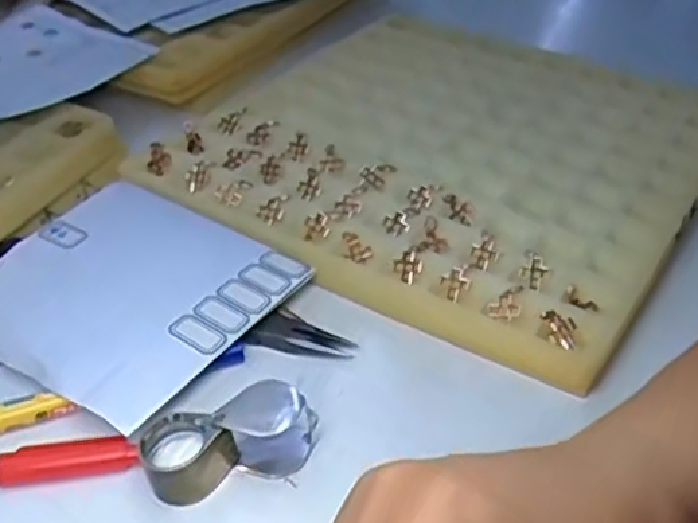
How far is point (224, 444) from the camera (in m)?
0.265
